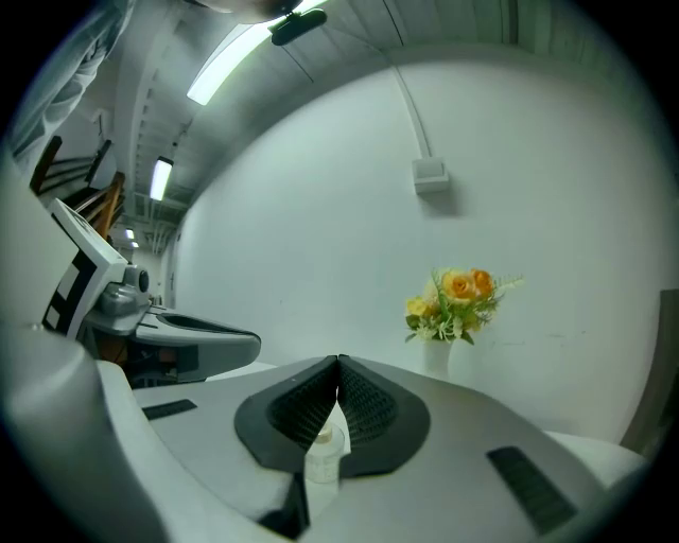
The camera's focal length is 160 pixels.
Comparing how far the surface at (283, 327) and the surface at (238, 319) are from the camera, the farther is the surface at (238, 319).
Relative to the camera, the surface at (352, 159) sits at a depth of 19.2 inches.
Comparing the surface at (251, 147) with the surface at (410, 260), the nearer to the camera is the surface at (410, 260).
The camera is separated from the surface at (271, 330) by 22.8 inches.
